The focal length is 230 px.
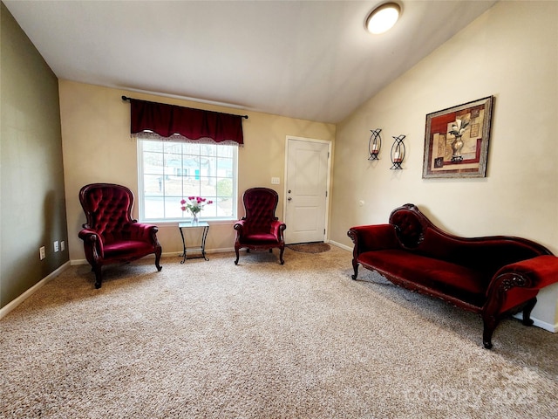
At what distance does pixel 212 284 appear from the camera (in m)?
2.69

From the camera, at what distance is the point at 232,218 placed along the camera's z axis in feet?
13.1

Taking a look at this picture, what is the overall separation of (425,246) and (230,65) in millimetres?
3201

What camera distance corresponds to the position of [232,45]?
8.55 ft

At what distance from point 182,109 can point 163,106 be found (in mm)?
253

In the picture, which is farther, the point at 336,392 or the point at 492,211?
the point at 492,211

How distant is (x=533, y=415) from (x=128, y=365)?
229 centimetres

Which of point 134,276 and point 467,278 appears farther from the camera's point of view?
point 134,276

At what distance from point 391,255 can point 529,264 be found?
1123 millimetres

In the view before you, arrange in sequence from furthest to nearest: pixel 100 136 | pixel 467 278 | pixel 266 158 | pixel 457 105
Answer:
pixel 266 158, pixel 100 136, pixel 457 105, pixel 467 278

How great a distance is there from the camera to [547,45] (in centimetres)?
192

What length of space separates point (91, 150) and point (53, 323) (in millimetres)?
2217

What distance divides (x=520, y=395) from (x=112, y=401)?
2254mm

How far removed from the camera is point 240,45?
2611 mm

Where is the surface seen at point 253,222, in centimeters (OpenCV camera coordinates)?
(-43, 21, 386)

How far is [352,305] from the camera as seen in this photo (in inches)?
90.0

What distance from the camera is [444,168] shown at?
269 centimetres

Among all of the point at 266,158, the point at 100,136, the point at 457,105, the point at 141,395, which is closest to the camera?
the point at 141,395

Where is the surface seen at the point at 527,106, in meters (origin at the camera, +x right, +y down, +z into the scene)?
(2.17, -0.90, 2.04)

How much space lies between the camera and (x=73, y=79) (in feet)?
9.66

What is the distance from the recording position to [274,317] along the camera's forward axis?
2041mm

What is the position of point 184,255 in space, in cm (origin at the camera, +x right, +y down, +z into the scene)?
(-139, 67, 341)
